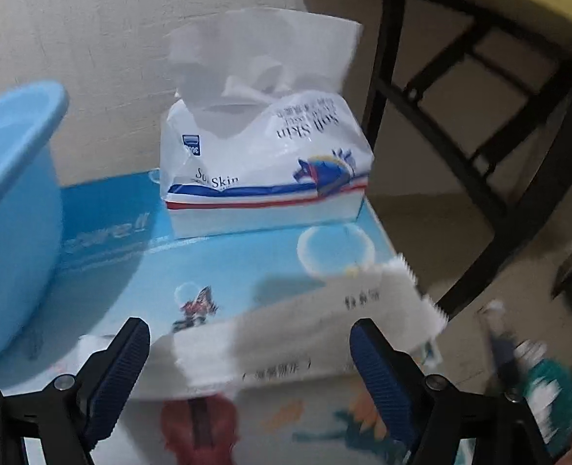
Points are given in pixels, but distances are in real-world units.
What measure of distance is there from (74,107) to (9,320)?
23.17 inches

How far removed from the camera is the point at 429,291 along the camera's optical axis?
79.7 centimetres

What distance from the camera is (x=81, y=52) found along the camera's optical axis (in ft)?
1.325

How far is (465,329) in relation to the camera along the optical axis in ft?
2.372

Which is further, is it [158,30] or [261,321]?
[158,30]

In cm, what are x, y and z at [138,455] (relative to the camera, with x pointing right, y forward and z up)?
(-6.2, 9.3, -10.0)

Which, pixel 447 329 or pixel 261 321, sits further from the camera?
pixel 447 329

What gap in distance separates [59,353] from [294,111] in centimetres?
19.4

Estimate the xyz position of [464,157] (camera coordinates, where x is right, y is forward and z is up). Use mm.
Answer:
(235, 333, 97)

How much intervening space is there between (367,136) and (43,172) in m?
0.582

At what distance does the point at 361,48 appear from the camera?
0.537 metres

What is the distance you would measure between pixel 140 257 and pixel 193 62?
4.57 inches

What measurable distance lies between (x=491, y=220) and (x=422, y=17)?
1.264 ft

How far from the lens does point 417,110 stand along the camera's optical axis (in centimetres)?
40.8

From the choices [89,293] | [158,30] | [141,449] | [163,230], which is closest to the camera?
[141,449]

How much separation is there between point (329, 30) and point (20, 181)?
16.9 centimetres

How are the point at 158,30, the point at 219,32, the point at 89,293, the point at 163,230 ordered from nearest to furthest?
the point at 219,32, the point at 89,293, the point at 163,230, the point at 158,30

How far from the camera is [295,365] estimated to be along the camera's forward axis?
0.122 meters

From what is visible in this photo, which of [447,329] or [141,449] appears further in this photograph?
[447,329]

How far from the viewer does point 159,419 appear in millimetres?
107

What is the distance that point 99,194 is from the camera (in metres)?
0.202

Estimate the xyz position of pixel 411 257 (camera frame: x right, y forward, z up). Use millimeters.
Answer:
(390, 867, -74)

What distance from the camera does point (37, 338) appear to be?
0.120 metres
